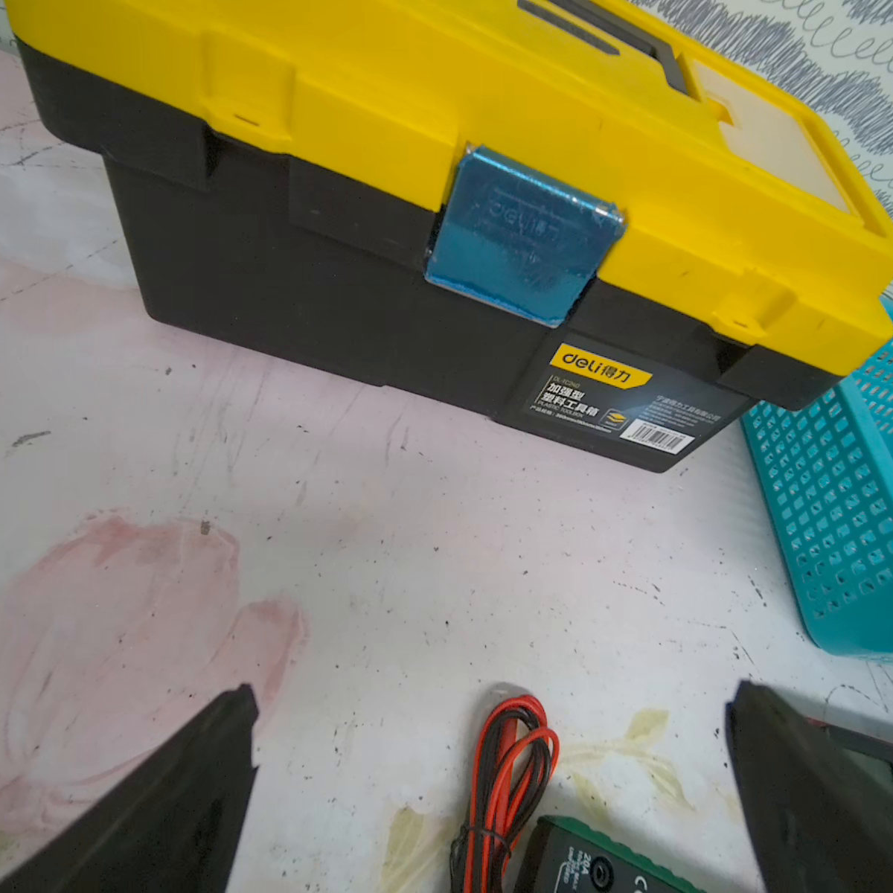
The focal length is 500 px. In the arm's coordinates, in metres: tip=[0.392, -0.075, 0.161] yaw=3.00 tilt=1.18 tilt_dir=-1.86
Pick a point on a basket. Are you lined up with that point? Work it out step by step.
Basket: pixel (888, 590)
Where the gripper would land if lowered straight down: (377, 799)
Offset right in the image ≈ 0.243 m
Offset up in the image ≈ 0.086 m
Image right, in the arm's axes = (cos(yaw), sin(yaw)) = (cos(3.00), sin(3.00)) = (-0.990, 0.141)
Image up, in the arm's axes = (-sin(yaw), cos(yaw)) = (-0.141, -0.990)
Move = offset right × image right + offset up × image up = 0.243 × (-0.990, 0.141) + 0.086 × (-0.141, -0.990) = (-0.253, -0.051) m
Target = tip + move = (0.392, -0.075) + (-0.253, -0.051) = (0.139, -0.126) m
Distance to move = √((-0.253)² + (-0.051)²) = 0.258 m
Lined up (within 0.02 m)? 0.258 ≥ 0.02, so no
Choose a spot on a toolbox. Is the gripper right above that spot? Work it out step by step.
Toolbox: pixel (497, 206)
Where the gripper would land if lowered straight down: (377, 799)
Offset right in the image ≈ -0.003 m
Offset up in the image ≈ 0.158 m
Image right, in the arm's axes = (cos(yaw), sin(yaw)) = (cos(3.00), sin(3.00)) = (-0.990, 0.141)
Image up, in the arm's axes = (-sin(yaw), cos(yaw)) = (-0.141, -0.990)
Move = offset right × image right + offset up × image up = -0.003 × (-0.990, 0.141) + 0.158 × (-0.141, -0.990) = (-0.019, -0.157) m
Target = tip + move = (0.392, -0.075) + (-0.019, -0.157) = (0.373, -0.232) m
Distance to move = √((-0.019)² + (-0.157)²) = 0.158 m
Lined up (within 0.02 m)? 0.158 ≥ 0.02, so no
